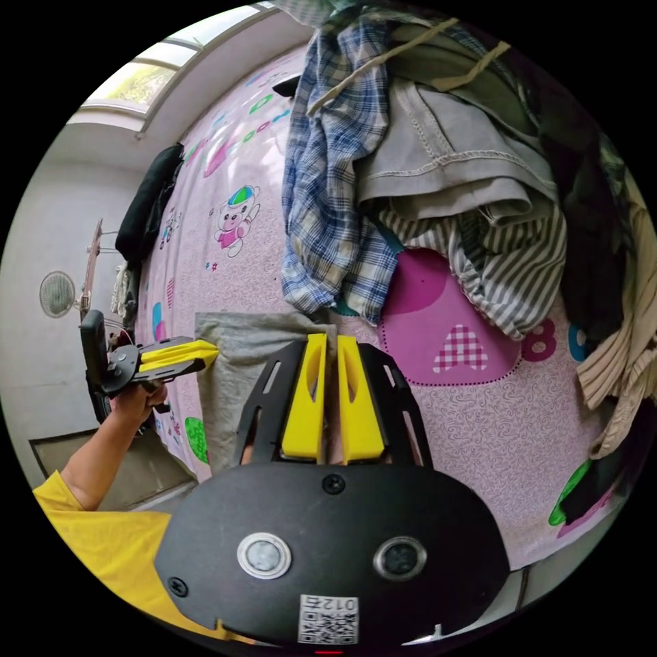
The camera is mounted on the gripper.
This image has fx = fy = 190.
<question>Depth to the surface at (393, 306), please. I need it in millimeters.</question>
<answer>172 millimetres</answer>
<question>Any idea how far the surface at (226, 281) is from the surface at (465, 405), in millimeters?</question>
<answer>355 millimetres</answer>
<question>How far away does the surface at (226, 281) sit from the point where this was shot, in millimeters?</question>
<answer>279 millimetres</answer>
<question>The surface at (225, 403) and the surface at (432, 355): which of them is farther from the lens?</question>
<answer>the surface at (225, 403)</answer>
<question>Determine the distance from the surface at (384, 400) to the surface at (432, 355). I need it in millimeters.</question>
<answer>107 millimetres</answer>
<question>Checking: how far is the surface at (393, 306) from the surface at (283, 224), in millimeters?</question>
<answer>180 millimetres</answer>
